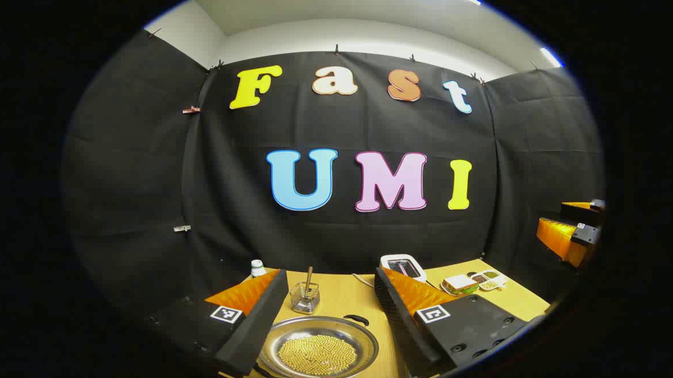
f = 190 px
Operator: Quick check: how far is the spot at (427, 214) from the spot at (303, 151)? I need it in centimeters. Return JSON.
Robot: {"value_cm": 70.5}
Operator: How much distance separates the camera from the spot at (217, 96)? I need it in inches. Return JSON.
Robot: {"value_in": 30.4}
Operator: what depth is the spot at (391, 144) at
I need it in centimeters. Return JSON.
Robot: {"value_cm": 83.3}
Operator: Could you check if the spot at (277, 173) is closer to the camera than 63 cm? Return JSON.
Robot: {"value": false}
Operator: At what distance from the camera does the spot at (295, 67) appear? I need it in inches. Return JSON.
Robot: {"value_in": 31.1}
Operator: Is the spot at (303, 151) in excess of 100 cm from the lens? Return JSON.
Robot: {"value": false}
